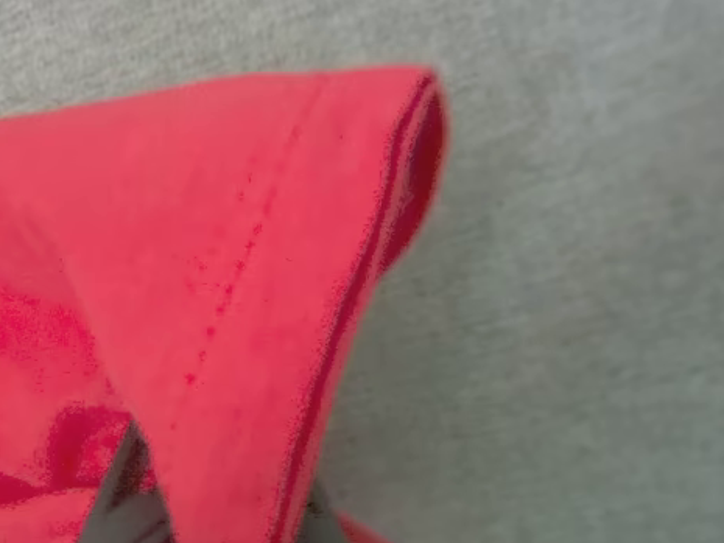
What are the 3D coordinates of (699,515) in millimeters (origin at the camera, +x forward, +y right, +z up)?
(141, 57, -42)

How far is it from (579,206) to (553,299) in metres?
0.017

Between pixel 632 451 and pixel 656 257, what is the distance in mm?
34

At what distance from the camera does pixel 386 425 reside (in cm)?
14.8

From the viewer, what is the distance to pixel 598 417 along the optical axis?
14.4 centimetres

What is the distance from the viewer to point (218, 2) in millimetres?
154

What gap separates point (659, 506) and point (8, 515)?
12.0cm

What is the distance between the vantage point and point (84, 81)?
15.7 cm

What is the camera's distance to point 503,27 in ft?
0.484

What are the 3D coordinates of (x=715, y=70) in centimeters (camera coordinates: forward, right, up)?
(14.3, 5.7, 3.3)

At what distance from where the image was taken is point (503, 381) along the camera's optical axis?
146 millimetres

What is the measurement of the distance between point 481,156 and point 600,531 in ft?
0.232

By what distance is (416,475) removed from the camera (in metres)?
0.148

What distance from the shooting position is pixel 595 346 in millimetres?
144

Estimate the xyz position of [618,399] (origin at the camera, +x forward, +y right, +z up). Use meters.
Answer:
(0.143, 0.044, -0.023)

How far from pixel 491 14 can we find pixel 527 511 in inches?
3.54

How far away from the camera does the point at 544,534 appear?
0.474ft

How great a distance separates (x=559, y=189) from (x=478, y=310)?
25mm
